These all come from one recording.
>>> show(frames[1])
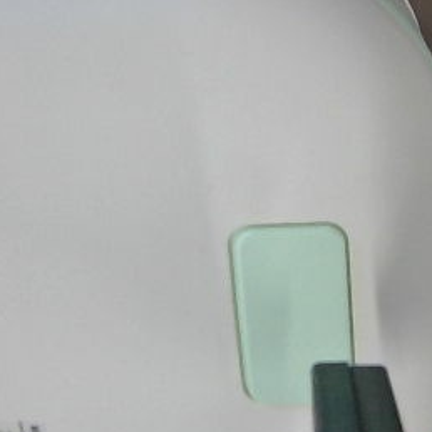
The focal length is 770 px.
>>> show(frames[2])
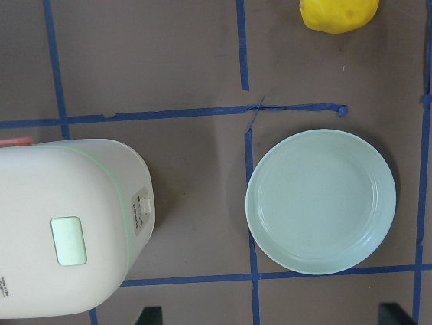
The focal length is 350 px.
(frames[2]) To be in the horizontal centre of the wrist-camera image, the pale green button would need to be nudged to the right.
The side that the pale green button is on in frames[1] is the right.
